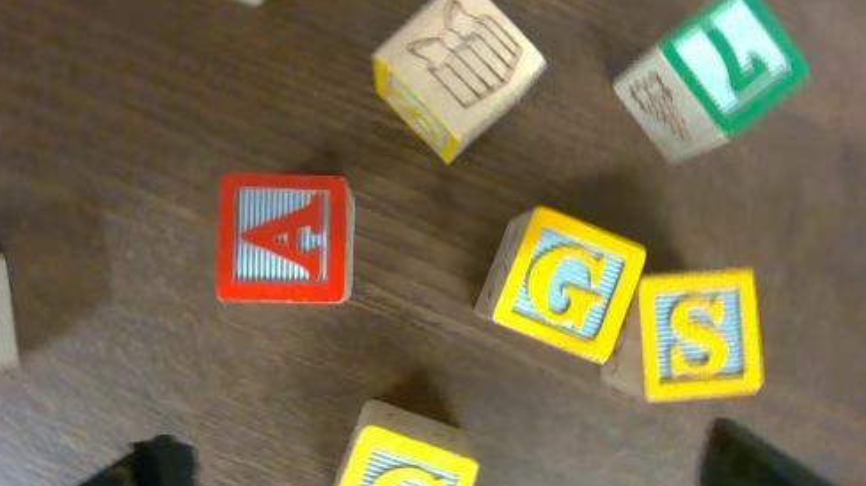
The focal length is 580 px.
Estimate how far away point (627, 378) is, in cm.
15.4
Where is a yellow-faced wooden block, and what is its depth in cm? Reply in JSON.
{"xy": [559, 286], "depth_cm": 14.1}
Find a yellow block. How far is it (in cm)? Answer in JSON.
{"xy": [698, 305], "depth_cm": 14.3}
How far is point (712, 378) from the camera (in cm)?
14.2
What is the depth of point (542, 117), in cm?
17.4
